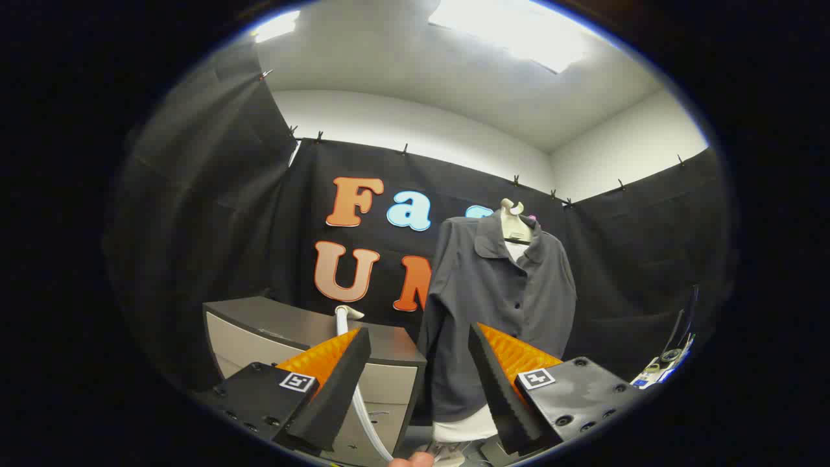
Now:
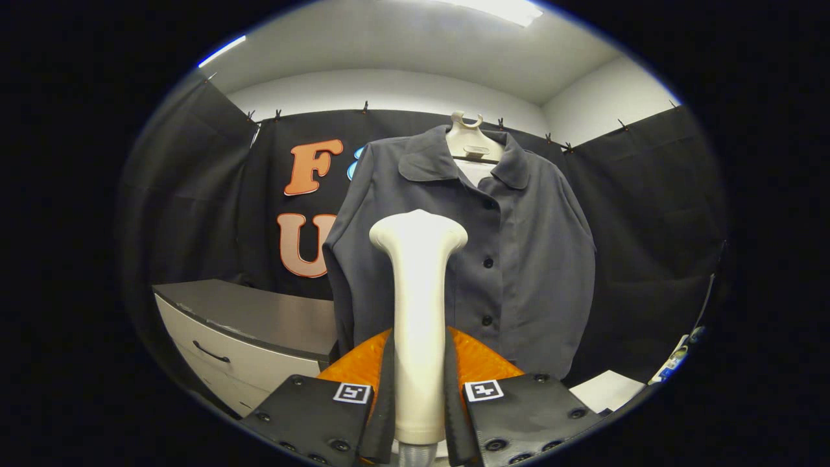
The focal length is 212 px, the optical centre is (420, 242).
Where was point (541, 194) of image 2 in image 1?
[549, 265]
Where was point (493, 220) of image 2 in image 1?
[522, 282]
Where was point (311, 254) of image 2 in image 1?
[347, 282]
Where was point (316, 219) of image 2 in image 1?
[356, 252]
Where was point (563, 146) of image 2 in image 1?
[564, 202]
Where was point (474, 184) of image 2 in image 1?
[515, 261]
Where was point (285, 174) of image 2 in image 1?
[326, 203]
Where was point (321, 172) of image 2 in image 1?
[363, 209]
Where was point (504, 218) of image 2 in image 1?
[528, 280]
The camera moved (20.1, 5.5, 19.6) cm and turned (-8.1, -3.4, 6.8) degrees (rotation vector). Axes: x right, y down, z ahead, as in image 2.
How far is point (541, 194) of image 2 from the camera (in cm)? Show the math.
In image 1: (549, 265)
Lens distortion: too large to triangulate
Estimated depth ≈ 33.9 cm
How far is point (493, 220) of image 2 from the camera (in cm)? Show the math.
In image 1: (522, 282)
Lens distortion: too large to triangulate
Estimated depth ≈ 30.7 cm
